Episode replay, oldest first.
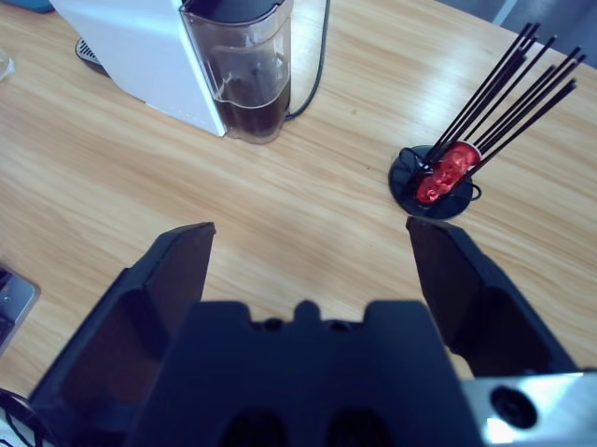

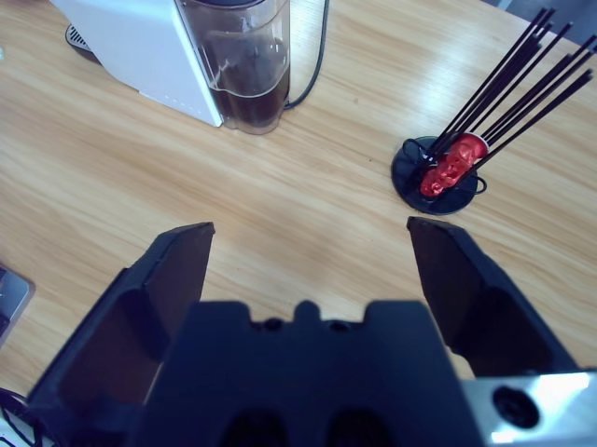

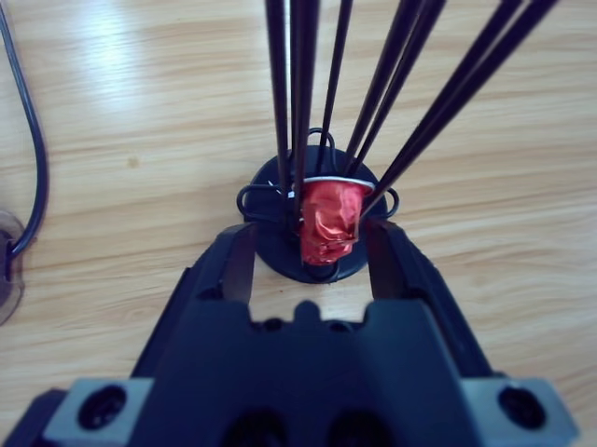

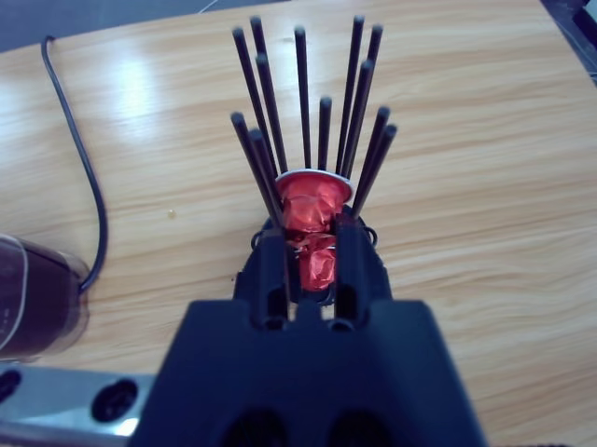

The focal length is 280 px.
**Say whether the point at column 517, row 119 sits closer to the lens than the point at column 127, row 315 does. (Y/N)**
N.

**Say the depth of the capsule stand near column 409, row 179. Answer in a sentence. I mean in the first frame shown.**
That's 36.7 cm.

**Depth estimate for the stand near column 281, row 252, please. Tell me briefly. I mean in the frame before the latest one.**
Roughly 20.3 cm from the viewpoint.

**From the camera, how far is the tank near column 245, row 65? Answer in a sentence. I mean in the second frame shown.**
The tank near column 245, row 65 sits about 26.2 cm away.

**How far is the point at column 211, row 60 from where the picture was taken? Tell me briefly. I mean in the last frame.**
34.9 cm, roughly.

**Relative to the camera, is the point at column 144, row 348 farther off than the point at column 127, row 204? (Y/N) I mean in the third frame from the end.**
N.

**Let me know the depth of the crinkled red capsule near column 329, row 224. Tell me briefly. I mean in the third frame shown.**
Somewhere near 11.1 cm.

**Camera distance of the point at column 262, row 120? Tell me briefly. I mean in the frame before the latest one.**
Somewhere near 23.6 cm.

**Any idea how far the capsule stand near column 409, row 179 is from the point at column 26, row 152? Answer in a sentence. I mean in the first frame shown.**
It comes to 51.7 cm.

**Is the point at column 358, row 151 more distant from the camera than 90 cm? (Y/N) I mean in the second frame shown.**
N.

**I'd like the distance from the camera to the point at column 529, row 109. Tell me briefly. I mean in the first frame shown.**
Approximately 23.7 cm.

